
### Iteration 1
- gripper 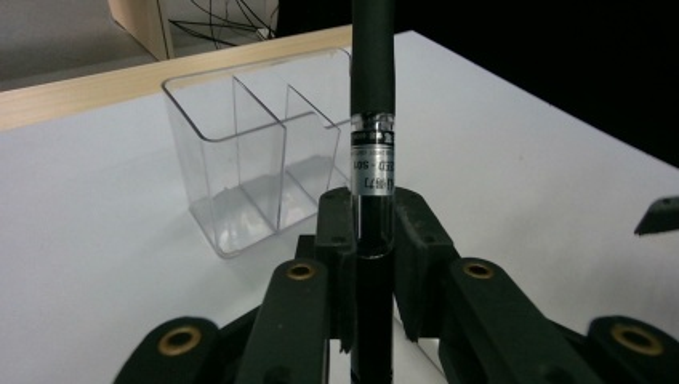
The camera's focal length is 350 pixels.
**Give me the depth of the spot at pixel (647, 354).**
about 0.053 m

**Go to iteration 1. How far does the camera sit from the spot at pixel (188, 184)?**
about 0.227 m

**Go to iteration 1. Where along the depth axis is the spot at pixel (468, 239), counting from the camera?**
about 0.282 m


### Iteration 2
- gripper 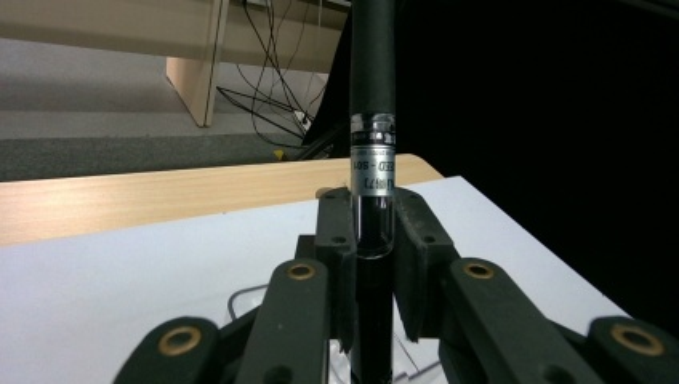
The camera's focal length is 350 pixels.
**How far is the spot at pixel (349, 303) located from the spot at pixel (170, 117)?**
about 1.866 m

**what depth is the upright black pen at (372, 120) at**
about 0.090 m


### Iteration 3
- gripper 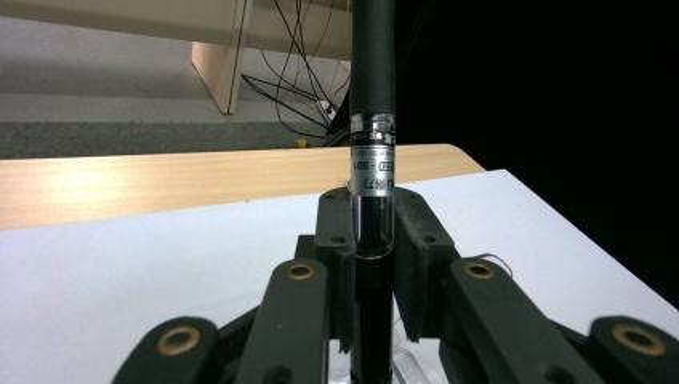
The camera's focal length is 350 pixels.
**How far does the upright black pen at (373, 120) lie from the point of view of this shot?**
about 0.089 m


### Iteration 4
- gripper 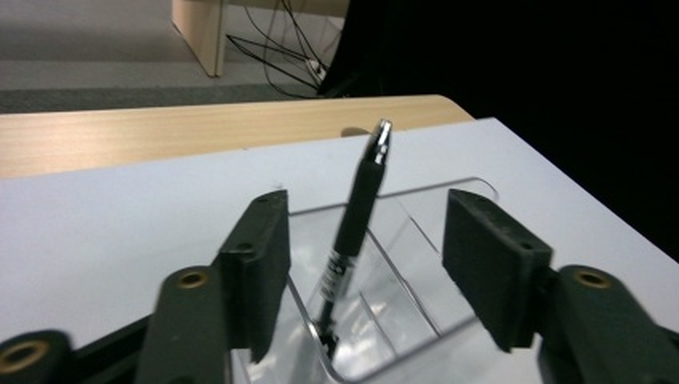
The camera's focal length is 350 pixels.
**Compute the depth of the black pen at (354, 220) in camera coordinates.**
about 0.135 m

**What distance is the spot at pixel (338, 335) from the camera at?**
about 0.210 m

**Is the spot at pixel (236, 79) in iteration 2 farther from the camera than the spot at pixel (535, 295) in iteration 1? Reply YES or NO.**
YES


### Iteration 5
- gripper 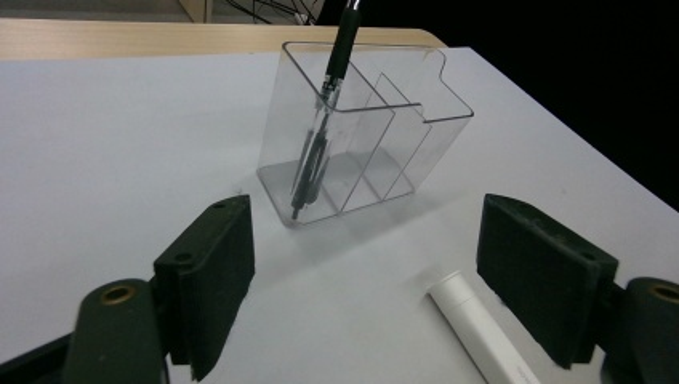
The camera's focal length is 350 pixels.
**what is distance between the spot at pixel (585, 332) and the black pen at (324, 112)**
about 0.131 m

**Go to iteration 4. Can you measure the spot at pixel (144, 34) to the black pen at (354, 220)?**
about 2.067 m

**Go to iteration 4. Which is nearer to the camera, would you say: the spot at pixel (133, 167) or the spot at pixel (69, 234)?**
the spot at pixel (69, 234)

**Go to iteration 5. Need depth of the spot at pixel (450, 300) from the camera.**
about 0.216 m

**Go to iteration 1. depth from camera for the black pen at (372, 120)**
about 0.075 m

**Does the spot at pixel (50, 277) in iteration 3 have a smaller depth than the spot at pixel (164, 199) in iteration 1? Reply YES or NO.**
YES

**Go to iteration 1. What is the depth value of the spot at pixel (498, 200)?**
about 0.321 m

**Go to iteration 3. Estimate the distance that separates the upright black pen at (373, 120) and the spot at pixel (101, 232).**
about 0.222 m

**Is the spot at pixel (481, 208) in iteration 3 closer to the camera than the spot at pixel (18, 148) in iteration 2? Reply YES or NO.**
YES

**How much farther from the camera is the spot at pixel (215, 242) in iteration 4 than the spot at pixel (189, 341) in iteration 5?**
0.161 m

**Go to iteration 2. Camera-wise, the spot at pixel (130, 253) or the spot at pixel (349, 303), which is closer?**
the spot at pixel (349, 303)

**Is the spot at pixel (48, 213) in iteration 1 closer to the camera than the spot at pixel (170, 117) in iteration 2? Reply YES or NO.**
YES

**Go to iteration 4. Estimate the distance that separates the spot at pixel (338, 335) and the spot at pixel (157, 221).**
about 0.137 m

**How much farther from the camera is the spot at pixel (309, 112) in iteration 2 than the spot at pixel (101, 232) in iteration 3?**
1.781 m

